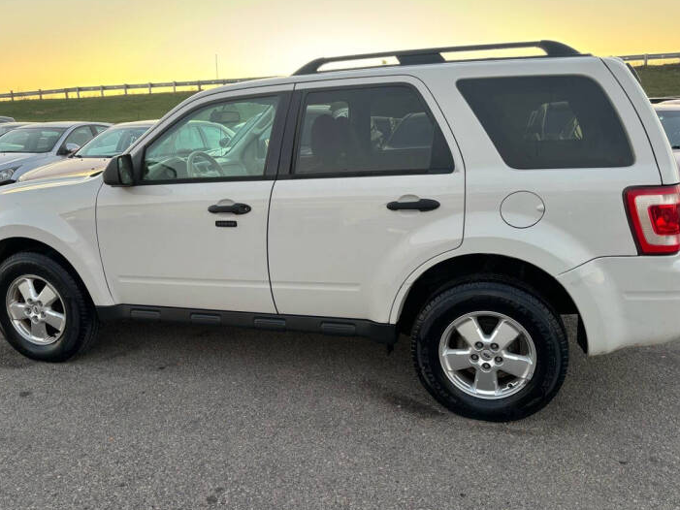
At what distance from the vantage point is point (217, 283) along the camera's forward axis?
356cm

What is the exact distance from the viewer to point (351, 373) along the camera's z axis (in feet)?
12.6

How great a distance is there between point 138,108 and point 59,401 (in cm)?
4016

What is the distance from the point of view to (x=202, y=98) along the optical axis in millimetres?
3597

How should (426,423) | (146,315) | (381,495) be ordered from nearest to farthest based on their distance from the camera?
(381,495) → (426,423) → (146,315)

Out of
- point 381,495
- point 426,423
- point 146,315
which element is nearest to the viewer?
point 381,495

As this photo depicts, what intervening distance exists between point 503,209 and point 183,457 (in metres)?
2.01

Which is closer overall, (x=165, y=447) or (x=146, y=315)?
(x=165, y=447)

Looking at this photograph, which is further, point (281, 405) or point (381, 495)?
point (281, 405)

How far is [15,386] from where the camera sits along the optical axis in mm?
3708

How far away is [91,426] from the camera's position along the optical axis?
10.5 feet

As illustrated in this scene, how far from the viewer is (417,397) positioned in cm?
350

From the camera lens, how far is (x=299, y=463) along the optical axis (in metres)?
2.83

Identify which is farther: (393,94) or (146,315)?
(146,315)

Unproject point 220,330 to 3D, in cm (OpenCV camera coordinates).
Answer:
(-95, 60, 467)

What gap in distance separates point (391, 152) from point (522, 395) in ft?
4.82

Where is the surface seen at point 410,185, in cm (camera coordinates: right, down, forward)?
(37, -37, 311)

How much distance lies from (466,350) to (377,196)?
956 mm

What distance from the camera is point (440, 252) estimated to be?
3084 mm

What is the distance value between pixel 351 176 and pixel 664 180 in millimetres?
1539

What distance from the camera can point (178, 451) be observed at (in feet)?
9.66

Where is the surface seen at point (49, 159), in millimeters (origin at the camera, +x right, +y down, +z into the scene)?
(-4929, -1624, 9926)

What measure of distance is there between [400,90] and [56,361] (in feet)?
9.53
